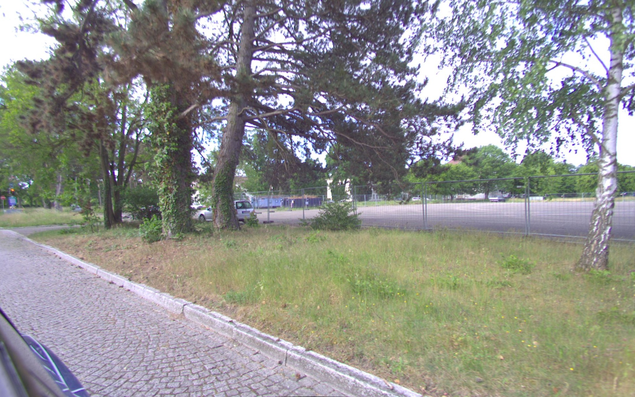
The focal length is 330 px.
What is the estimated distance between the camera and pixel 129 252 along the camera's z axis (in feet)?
29.0

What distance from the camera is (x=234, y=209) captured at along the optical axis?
1197 cm

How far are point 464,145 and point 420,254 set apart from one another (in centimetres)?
390

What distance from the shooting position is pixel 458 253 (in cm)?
730

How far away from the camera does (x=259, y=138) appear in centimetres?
2038

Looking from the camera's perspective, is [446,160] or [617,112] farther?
[446,160]

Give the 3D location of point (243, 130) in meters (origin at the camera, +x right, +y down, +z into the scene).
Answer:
(-2.69, -2.55, 12.88)

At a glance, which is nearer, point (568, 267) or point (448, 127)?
point (568, 267)

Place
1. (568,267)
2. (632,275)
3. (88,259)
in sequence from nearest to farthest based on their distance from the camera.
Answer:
(632,275), (568,267), (88,259)

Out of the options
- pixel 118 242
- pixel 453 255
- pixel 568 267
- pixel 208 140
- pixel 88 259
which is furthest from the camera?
pixel 208 140

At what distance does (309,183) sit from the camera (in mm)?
20096

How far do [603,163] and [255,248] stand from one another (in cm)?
681

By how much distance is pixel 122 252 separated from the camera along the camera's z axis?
8910 millimetres

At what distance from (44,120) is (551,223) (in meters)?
21.7

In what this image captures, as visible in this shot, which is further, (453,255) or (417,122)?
(417,122)

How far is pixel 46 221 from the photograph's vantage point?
25685 millimetres

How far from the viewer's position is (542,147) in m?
6.47

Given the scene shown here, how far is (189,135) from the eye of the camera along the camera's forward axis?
1021 cm

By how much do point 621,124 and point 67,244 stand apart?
1445 cm

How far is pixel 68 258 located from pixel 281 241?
19.5 ft

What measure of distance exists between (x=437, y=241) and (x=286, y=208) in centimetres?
3631

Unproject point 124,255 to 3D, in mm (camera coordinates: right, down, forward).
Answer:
(-4662, 1401, 8186)

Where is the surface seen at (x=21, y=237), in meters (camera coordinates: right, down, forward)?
(-15.75, 2.08, 17.82)
